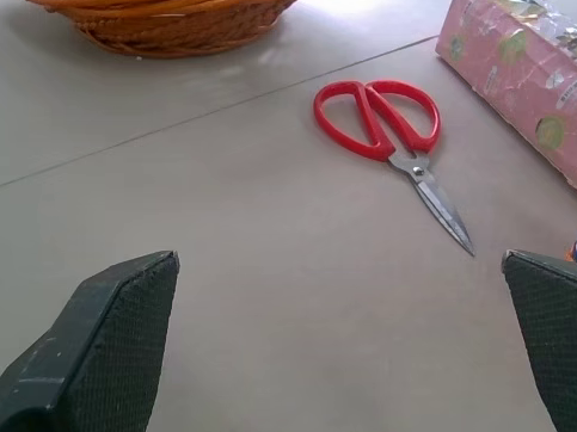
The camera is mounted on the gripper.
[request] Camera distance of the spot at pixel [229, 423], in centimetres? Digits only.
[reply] 16.6
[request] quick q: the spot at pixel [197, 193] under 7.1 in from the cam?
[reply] No
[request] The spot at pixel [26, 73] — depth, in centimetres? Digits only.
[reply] 32.8
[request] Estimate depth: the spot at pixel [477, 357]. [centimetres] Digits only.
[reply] 19.0
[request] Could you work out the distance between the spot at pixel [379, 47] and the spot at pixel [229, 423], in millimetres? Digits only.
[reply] 317
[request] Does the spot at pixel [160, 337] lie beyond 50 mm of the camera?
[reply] Yes
